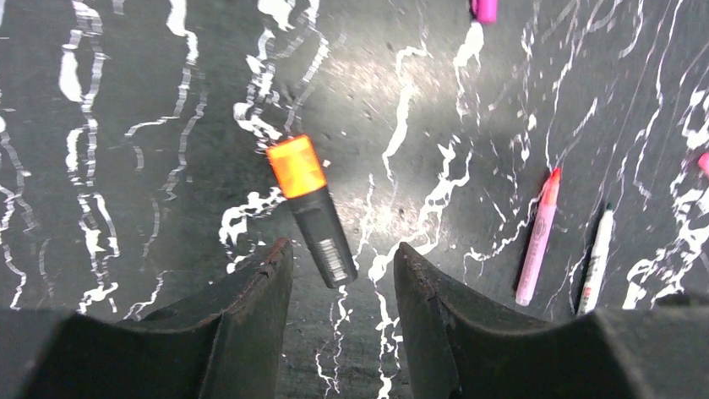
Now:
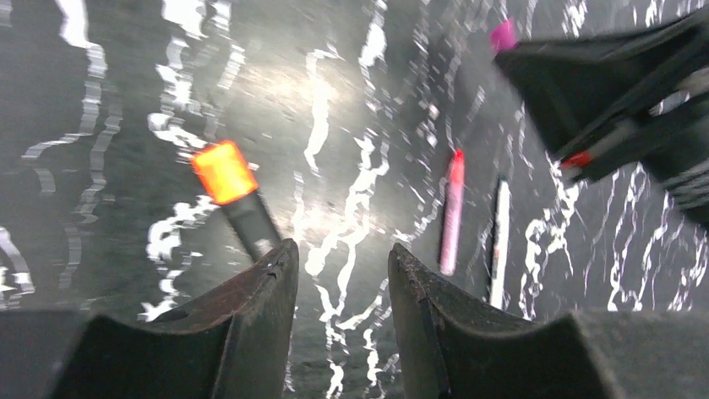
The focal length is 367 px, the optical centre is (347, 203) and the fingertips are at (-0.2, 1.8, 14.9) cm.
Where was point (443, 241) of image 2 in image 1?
[523, 268]
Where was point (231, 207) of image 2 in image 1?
[298, 202]
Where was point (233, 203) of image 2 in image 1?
[300, 198]
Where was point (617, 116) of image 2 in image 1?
out of view
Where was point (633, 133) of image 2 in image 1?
out of view
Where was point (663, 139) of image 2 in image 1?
out of view
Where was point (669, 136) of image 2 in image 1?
out of view
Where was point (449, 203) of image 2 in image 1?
[536, 226]
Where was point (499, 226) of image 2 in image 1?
[594, 261]
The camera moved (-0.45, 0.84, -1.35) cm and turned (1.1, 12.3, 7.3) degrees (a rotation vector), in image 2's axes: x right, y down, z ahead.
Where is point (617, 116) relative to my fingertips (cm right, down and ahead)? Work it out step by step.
In image 1: out of view, so can't triangulate
Depth by eye ~ 17.6 cm
Right of the camera ~ 13.2 cm
Down from the camera ~ -4.3 cm
Offset = (right, down, depth) - fingertips = (13.2, -4.3, 17.6) - (-0.2, 1.8, 14.9) = (13.4, -6.1, 2.7) cm
Between the fingers? no
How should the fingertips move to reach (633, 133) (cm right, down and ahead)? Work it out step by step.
In image 1: out of view, so can't triangulate
Depth by eye ~ 17.2 cm
Right of the camera ~ 13.6 cm
Down from the camera ~ -3.4 cm
Offset = (right, down, depth) - fingertips = (13.6, -3.4, 17.2) - (-0.2, 1.8, 14.9) = (13.8, -5.2, 2.3) cm
Between the fingers? no
